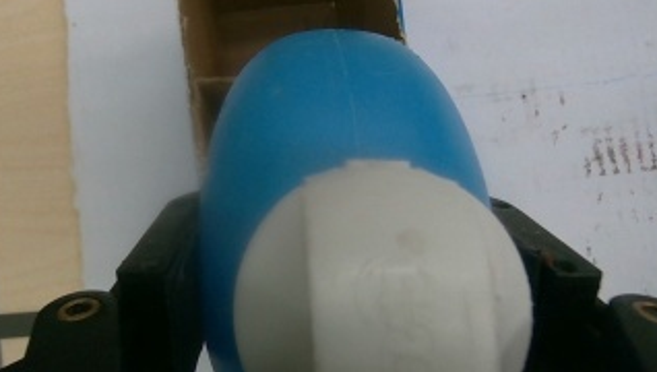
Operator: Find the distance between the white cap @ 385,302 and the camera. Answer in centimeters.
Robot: The depth is 5.2 centimeters.
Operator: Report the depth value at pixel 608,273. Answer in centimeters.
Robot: It's roughly 38.5 centimeters from the lens.
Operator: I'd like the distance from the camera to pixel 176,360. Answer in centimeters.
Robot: Its depth is about 7.2 centimeters.
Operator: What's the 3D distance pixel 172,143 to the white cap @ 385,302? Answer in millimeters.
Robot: Close to 335 millimeters.
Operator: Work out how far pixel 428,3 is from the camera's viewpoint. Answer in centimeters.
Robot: 37.6 centimeters from the camera.
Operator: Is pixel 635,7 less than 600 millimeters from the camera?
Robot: yes
